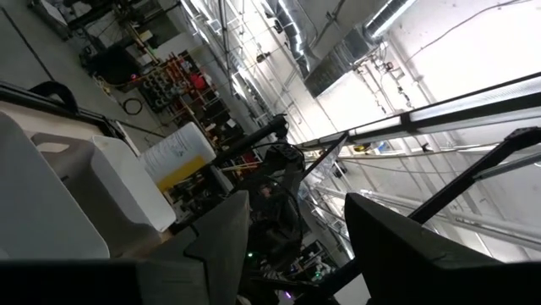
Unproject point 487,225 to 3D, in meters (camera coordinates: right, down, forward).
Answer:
(2.284, 0.753, 2.883)

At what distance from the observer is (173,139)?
0.626m

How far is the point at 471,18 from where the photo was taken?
80.74 inches

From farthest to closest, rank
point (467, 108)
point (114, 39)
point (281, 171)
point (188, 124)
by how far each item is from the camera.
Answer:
point (114, 39) → point (467, 108) → point (281, 171) → point (188, 124)

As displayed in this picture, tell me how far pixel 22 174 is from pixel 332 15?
3528 millimetres

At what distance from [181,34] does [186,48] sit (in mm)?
236

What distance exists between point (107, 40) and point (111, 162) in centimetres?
400.4

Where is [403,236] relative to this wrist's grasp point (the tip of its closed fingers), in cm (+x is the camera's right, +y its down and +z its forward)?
(2.3, 0.2, -4.1)

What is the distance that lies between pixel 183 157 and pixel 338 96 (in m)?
3.586

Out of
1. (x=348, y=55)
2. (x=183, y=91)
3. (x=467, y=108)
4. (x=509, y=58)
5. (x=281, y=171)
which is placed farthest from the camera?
(x=183, y=91)

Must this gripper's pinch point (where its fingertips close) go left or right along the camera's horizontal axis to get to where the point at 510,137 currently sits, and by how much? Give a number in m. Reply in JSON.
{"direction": "right", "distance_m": 0.718}

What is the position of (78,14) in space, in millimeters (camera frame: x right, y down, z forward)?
(-2388, -1716, 3320)

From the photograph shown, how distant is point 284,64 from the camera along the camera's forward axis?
468.2 centimetres

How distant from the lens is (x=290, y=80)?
4.762 metres

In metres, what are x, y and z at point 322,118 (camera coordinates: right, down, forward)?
(0.823, -0.609, 4.546)

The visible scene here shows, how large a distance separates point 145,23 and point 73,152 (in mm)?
4154

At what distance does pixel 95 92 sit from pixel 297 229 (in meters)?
3.211

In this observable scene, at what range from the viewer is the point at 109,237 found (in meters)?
0.410

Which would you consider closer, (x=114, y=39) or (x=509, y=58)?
(x=509, y=58)

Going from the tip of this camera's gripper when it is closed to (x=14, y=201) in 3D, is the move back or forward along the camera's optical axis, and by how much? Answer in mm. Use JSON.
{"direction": "forward", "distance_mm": 153}

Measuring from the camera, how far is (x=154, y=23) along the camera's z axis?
4.096m

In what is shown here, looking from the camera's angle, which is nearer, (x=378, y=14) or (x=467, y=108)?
(x=467, y=108)

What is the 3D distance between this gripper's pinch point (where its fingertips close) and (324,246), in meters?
4.573

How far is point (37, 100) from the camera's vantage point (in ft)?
1.588

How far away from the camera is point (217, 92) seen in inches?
181.50

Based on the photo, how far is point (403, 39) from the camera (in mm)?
2636

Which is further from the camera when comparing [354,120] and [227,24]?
[227,24]
